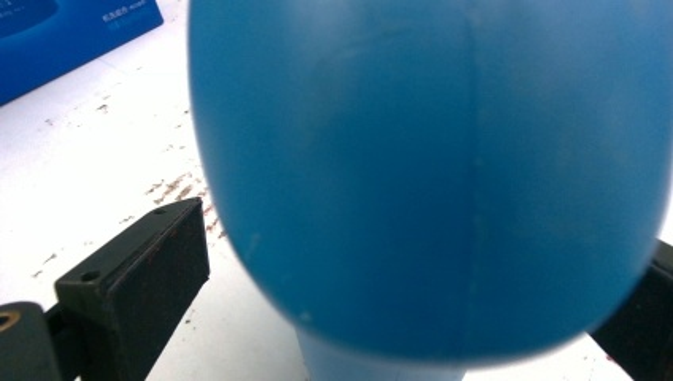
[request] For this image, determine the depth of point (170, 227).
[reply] 0.078m
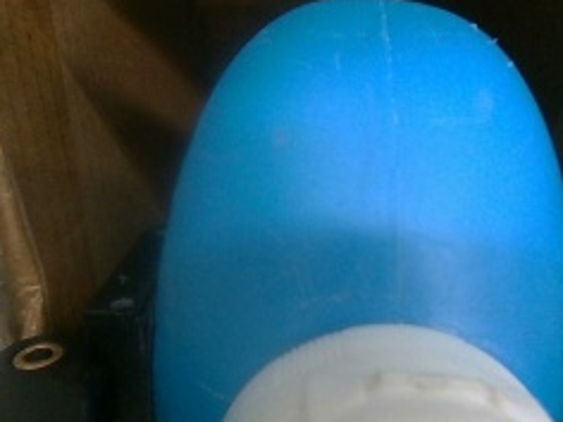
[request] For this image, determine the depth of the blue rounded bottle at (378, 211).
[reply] 0.067m
